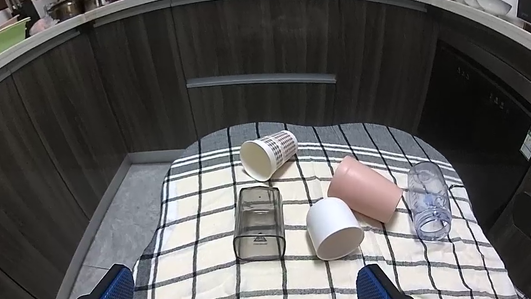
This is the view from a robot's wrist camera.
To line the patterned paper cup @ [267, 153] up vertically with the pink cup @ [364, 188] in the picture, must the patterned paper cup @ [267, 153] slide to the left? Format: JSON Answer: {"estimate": "no"}
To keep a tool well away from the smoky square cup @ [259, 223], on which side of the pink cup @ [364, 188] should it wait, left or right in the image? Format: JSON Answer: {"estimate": "right"}
